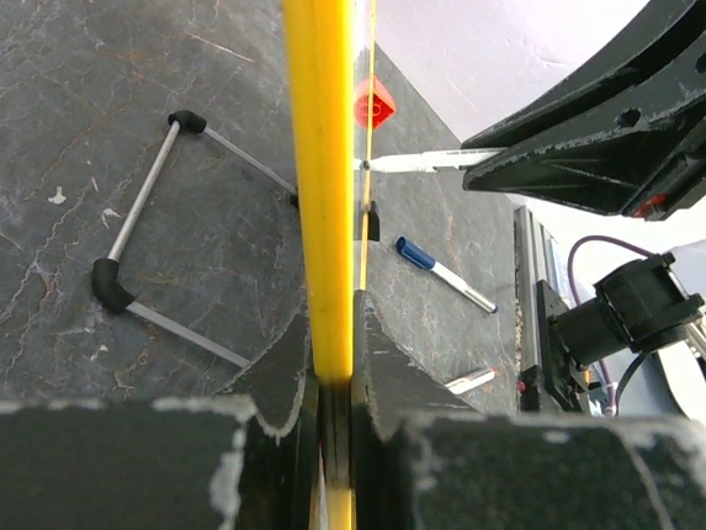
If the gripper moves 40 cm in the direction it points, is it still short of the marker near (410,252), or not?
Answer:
No.
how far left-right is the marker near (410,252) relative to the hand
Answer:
Right: 59 mm.
